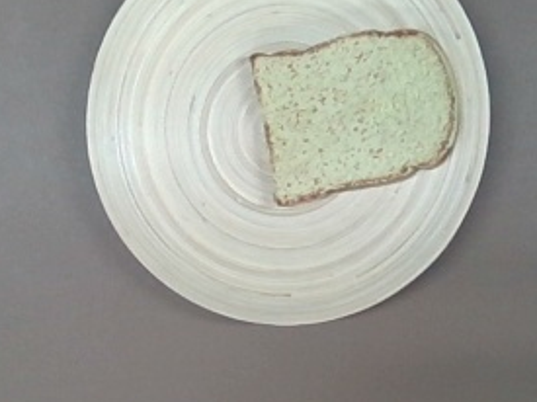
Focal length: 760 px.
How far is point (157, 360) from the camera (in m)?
0.651
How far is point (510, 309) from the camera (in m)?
0.618
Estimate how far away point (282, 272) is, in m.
0.610
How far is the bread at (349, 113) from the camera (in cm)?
55.9
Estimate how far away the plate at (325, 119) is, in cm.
57.2
